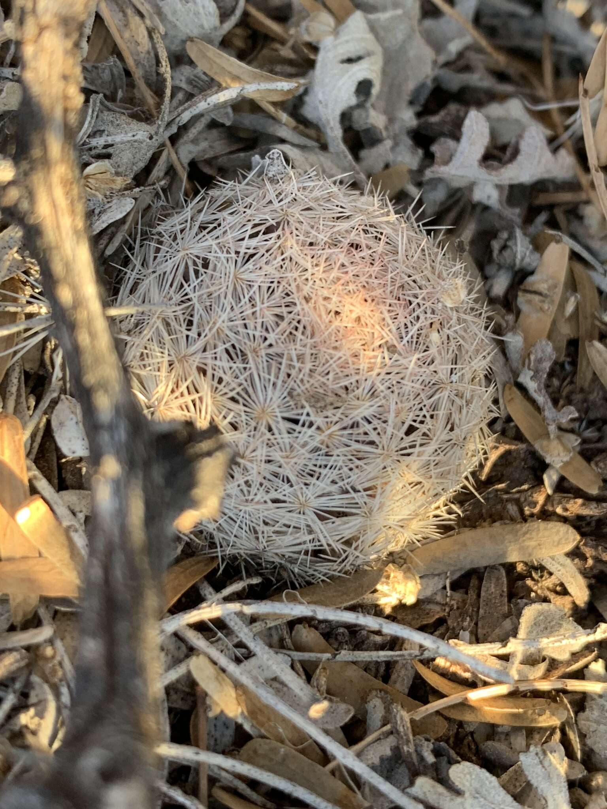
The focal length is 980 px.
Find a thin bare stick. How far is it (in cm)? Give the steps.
Location: (340, 618)
Edge pixels: (165, 618), (510, 676)
Size in pixels = √((510 - 165)² + (676 - 618)²) = 350 px
Actual size ≈ 3.3 cm
Distance from the camera = focal length · actual size / size in pixels = 980 · 3.3 / 350 = 9.2 cm
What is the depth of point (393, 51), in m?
0.114
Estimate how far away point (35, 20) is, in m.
0.077
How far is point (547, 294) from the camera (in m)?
0.112
